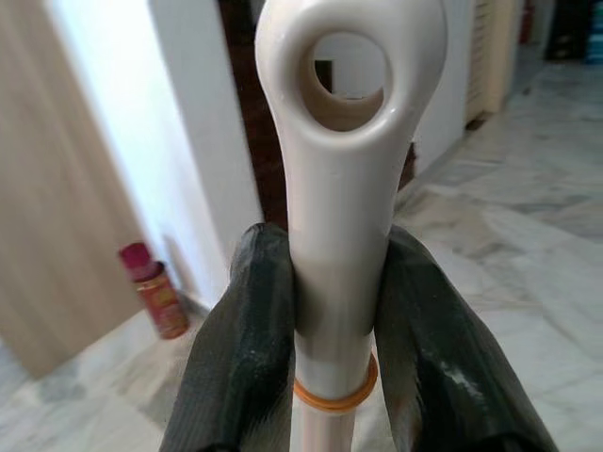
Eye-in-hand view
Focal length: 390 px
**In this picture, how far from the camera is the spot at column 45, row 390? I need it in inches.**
40.7

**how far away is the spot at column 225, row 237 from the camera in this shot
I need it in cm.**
92.4

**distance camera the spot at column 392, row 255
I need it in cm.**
8.1

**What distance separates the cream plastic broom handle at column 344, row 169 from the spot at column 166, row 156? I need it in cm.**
87.4

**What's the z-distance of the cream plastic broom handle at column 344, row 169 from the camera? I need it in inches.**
2.5

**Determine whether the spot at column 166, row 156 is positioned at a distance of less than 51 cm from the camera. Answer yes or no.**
no

